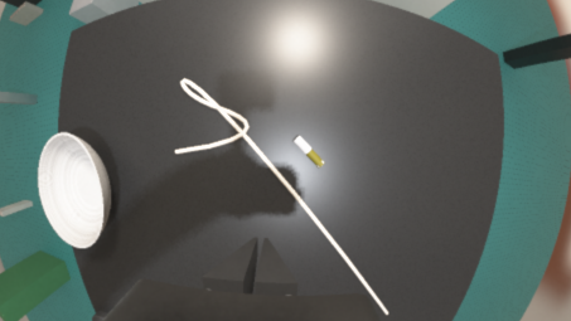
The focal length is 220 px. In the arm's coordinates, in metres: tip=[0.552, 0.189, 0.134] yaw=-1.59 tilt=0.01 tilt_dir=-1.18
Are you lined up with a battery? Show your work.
Battery: pixel (309, 151)
Where the gripper would land: (266, 207)
Offset right in the image ≈ 0.048 m
Offset up in the image ≈ 0.071 m
Image right, in the arm's axes = (cos(yaw), sin(yaw)) = (cos(-1.59), sin(-1.59)) = (-0.019, -1.000)
Image up, in the arm's axes = (-sin(yaw), cos(yaw)) = (1.000, -0.019)
Move = offset right × image right + offset up × image up = 0.048 × (-0.019, -1.000) + 0.071 × (1.000, -0.019) = (0.070, -0.049) m
New position = tip + move = (0.552, 0.189) + (0.070, -0.049) = (0.622, 0.140) m
Length of the move = √(0.070² + (-0.049)²) = 0.085 m
Lined up (within 0.02 m)? 0.085 ≥ 0.02, so no
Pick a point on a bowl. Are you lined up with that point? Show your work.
Bowl: pixel (73, 189)
Where the gripper would land: (266, 207)
Offset right in the image ≈ -0.326 m
Offset up in the image ≈ 0.010 m
Image right, in the arm's axes = (cos(yaw), sin(yaw)) = (cos(-1.59), sin(-1.59)) = (-0.019, -1.000)
Image up, in the arm's axes = (-sin(yaw), cos(yaw)) = (1.000, -0.019)
Move = offset right × image right + offset up × image up = -0.326 × (-0.019, -1.000) + 0.010 × (1.000, -0.019) = (0.016, 0.326) m
New position = tip + move = (0.552, 0.189) + (0.016, 0.326) = (0.568, 0.515) m
Length of the move = √(0.016² + 0.326²) = 0.326 m
Lined up (within 0.02 m)? 0.326 ≥ 0.02, so no
